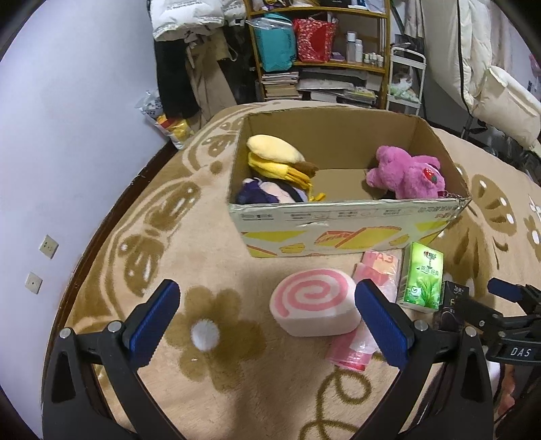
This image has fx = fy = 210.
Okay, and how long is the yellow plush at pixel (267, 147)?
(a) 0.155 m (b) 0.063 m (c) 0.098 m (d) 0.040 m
b
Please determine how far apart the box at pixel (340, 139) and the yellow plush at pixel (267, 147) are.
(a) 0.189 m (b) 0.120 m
b
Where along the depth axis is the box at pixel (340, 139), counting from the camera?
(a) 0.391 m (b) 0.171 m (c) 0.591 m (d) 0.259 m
d
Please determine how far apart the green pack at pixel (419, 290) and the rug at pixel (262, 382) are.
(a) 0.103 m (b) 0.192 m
b
